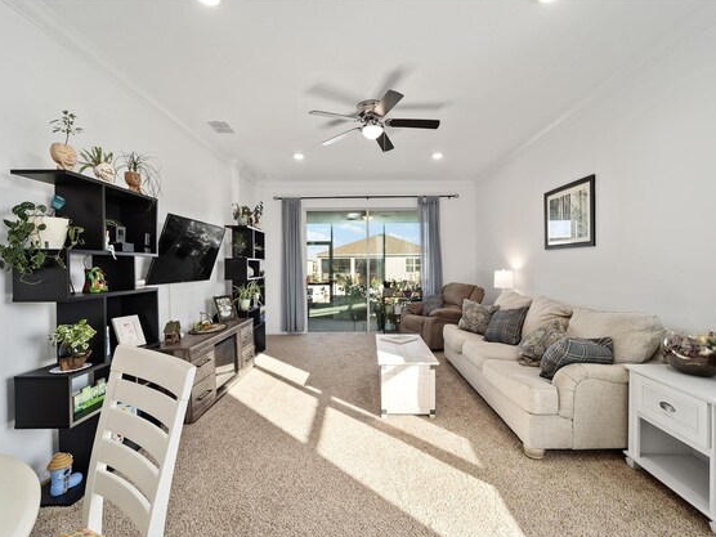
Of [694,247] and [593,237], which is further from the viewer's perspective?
[593,237]

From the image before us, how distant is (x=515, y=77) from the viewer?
107 inches

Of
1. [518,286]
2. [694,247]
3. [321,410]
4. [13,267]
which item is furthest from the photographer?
[518,286]

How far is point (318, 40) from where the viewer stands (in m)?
2.27

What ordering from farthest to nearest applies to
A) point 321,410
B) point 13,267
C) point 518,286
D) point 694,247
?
1. point 518,286
2. point 321,410
3. point 694,247
4. point 13,267

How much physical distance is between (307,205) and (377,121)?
132 inches

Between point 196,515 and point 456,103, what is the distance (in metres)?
3.63

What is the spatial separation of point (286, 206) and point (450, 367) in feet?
12.8

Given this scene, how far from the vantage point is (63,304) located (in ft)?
6.87

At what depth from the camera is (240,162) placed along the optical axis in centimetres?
493

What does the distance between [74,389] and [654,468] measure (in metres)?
3.57

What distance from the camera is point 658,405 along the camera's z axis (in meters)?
1.90

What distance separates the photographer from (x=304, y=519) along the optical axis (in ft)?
5.78

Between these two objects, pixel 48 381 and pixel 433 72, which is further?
pixel 433 72

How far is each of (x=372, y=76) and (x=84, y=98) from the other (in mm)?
2079

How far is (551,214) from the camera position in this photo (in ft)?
12.5

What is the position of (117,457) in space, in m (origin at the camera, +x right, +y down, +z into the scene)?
(-0.77, 0.61, 1.10)

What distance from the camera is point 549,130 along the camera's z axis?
147 inches

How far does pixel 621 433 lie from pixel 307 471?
2.09m

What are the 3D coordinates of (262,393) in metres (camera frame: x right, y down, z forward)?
(-0.98, 1.28, 3.48)

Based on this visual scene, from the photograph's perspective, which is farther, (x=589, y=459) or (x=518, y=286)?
(x=518, y=286)

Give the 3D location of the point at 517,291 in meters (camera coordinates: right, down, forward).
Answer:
(2.22, 0.32, 4.66)

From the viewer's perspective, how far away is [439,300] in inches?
222
